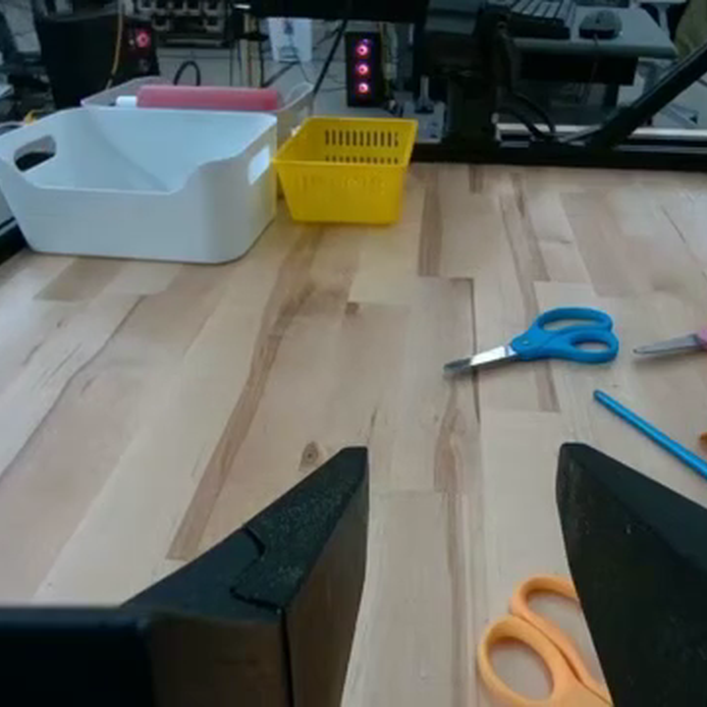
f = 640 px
Operator: After a forward step of 22 inches, would the gripper's fingertips sit beyond the blue scissors seen at (544, 342)? (yes/no)
Robot: yes
Operator: Does the blue scissors seen at (544, 342) need to move down or up in the image so that it reaches the orange scissors seen at (523, 627)?
Robot: down
Operator: Would a robot that picked up the blue scissors seen at (544, 342) and carried it to the orange scissors seen at (523, 627) need to move it farther from the camera or closer to the camera?
Robot: closer
